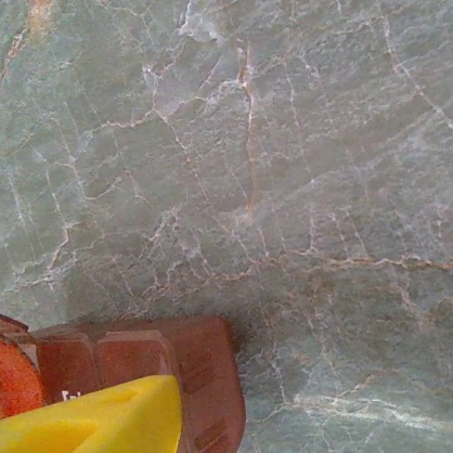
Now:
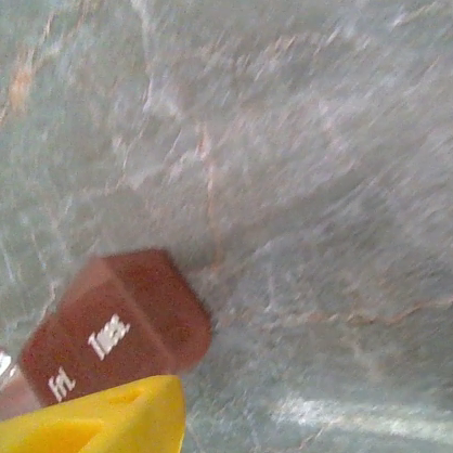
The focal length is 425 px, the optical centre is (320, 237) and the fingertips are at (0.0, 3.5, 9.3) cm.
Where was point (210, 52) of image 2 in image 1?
out of view
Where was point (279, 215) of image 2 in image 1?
[327, 148]
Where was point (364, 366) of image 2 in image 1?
[413, 315]
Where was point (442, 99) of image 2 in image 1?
out of view
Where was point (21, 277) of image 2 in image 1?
[31, 219]
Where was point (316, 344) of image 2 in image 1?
[360, 290]
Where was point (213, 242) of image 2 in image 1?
[251, 178]
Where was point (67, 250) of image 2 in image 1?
[85, 189]
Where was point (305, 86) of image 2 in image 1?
[368, 4]
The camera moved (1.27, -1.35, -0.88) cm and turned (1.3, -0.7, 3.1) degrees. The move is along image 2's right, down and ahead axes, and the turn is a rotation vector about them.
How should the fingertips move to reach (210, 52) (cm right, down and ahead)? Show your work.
In image 1: out of view, so can't triangulate
Depth by eye: about 11.5 cm
Right of the camera = (x - centre x) * depth / focal length = (210 - 320) * 11.5 / 425 = -3.0 cm
Down from the camera = (y - centre y) * depth / focal length = (52 - 237) * 11.5 / 425 = -5.0 cm
Offset = (right, down, depth) - fingertips = (-3.0, -5.0, 11.5) - (0.0, 3.5, 9.3) = (-3.0, -8.5, 2.2) cm
Between the fingers? no
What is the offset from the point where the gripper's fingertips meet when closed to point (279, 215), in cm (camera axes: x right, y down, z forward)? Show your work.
In image 1: (327, 148)
Lens distortion: small
Without the rotation = (327, 148) rotated by (-1.3, 0.7, -3.1) degrees = (328, 158)
Parallax in y = 158 - 215 = -57 px
Pixels from centre = 158 - 237 = -79 px
Depth = (focal length * move down - pixels from centre * move ahead) / parallax = (425 * (-1.35) - (-79) * (-0.88)) / (-57) = (-573.75 - 69.52) / (-57) = -643.27 / (-57) = 11.3 cm
Right of the camera = (x - centre x) * depth / focal length = (279 - 320) * 11.3 / 425 = -1.1 cm
Down from the camera = (y - centre y) * depth / focal length = (215 - 237) * 11.3 / 425 = -0.6 cm
Offset = (right, down, depth) - fingertips = (-1.1, -0.6, 11.3) - (0.0, 3.5, 9.3) = (-1.1, -4.1, 2.0) cm
Between the fingers? no
